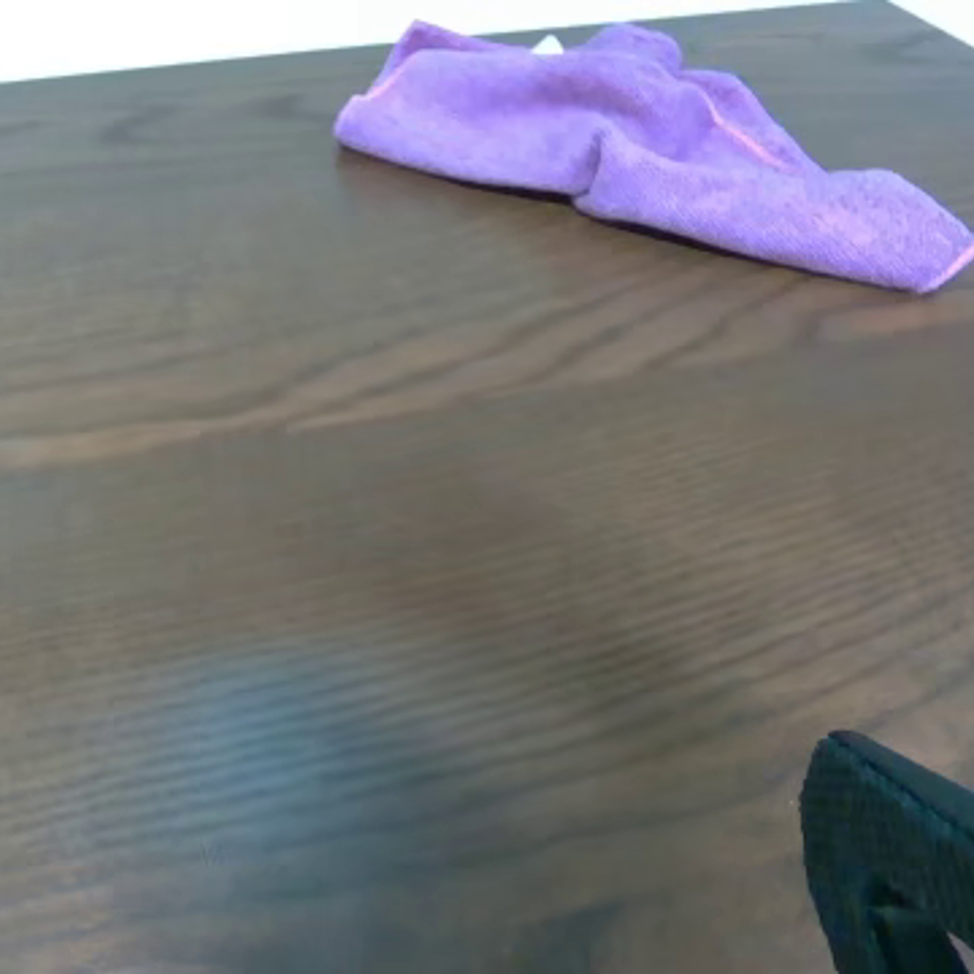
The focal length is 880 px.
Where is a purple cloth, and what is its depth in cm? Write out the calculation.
Pixel: (604, 125)
Edges: (387, 65), (933, 201)
Size in pixels = √((933 - 387)² + (201 - 65)²) = 563 px
Physical size ≈ 26.6 cm
Depth = focal length × physical size / size in pixels = 880 × 26.6 / 563 = 41.6 cm
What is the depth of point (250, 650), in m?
0.257
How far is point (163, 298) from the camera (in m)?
0.377
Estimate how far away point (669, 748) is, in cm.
23.5
